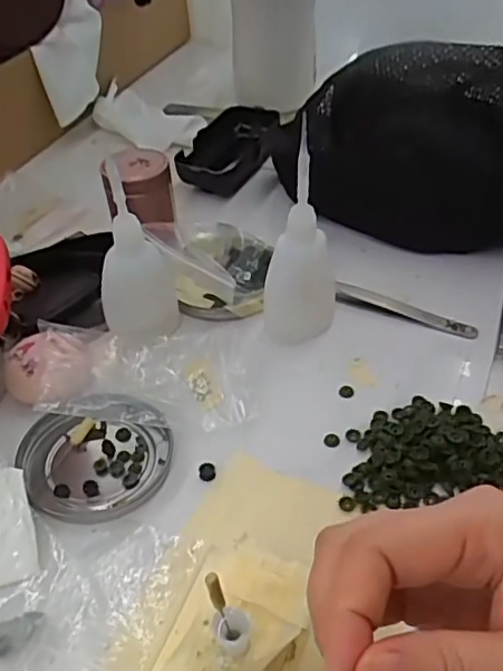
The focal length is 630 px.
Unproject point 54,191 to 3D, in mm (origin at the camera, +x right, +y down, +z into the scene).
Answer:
(-160, -112, 537)

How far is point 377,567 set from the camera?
0.17 m

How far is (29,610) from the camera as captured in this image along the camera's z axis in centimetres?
26.6

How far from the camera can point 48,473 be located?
32.4cm

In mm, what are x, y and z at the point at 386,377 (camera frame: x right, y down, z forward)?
(79, 26, 368)

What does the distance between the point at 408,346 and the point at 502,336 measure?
54mm

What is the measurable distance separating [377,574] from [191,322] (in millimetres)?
267

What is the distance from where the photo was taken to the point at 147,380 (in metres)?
0.36

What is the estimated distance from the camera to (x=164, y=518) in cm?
29.7

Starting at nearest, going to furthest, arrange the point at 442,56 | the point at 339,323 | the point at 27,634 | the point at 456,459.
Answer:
the point at 27,634, the point at 456,459, the point at 339,323, the point at 442,56

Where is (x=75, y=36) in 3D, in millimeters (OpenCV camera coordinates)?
(-145, -241, 566)

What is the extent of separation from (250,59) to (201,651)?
0.53 metres

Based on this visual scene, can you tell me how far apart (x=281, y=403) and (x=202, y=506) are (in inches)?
3.04

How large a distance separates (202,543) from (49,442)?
11.2 cm

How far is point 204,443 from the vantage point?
0.33m

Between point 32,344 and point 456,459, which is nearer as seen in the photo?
point 456,459

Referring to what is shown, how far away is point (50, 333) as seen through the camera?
0.37 m

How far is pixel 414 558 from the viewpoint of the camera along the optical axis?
0.17 m

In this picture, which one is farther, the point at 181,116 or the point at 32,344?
the point at 181,116

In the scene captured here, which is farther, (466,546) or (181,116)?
(181,116)

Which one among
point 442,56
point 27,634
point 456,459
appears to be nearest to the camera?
point 27,634

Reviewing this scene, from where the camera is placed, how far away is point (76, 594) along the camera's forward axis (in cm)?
26.6

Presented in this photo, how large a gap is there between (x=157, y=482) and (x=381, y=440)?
117mm
